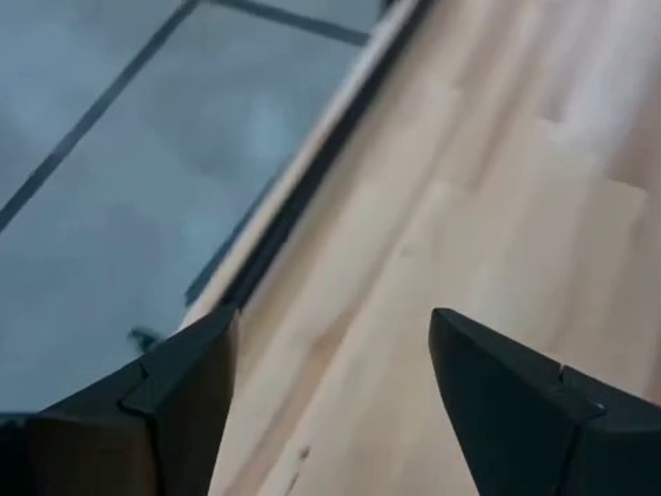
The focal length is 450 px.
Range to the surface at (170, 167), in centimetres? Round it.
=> 160 cm.
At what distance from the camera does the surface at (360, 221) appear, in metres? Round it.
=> 0.45 m.
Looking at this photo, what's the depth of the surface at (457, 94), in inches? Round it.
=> 20 in.
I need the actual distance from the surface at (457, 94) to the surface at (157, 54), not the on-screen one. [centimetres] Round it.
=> 176 cm.
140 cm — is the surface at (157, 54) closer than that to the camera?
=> Nope.
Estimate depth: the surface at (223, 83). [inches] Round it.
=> 69 in.
